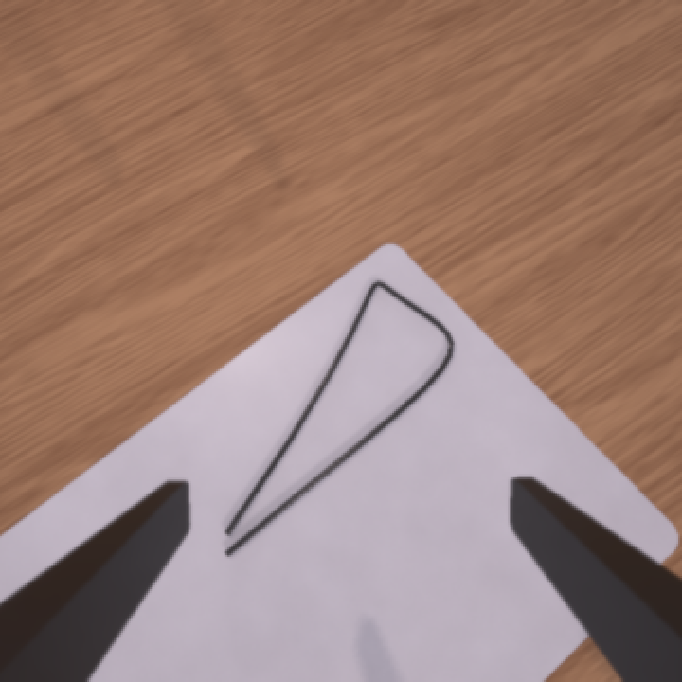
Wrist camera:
Determine whether the gripper is lined up with the spot at pixel 368,457 to a tolerance of 2 inches.
A) Yes
B) No
Answer: A
The spot at pixel 537,292 is on the left or the right of the end effector?
A) left
B) right
Answer: B
How far left or right should I steer the arm to line up with the spot at pixel 654,383?
A) 6.4 inches left
B) 6.4 inches right
Answer: B
how far do the fingers have to go forward to get to the spot at pixel 654,383
A) 6.5 inches
B) 4.6 inches
Answer: B
Tell me how far into the scene the spot at pixel 368,457 sits, measured from the camera.
A) 8.9 inches
B) 18.3 inches
C) 2.1 inches
D) 4.3 inches
Answer: A
